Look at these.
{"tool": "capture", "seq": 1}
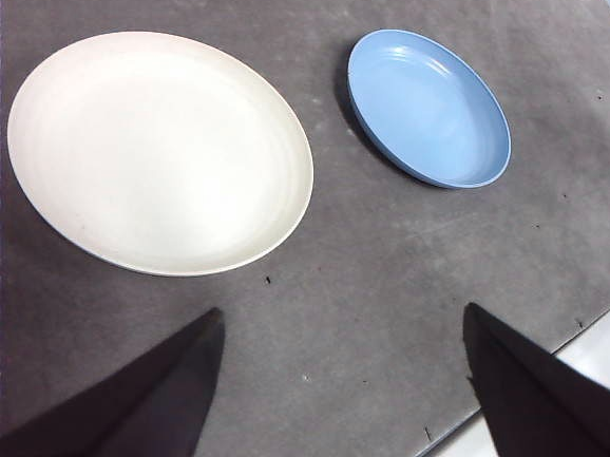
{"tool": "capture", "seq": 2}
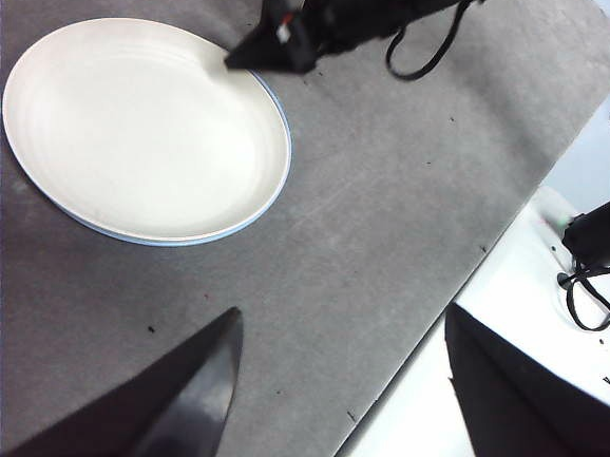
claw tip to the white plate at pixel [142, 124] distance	13 inches
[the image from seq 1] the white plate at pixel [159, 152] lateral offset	left: 5 inches
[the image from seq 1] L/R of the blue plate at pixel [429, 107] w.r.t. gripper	right
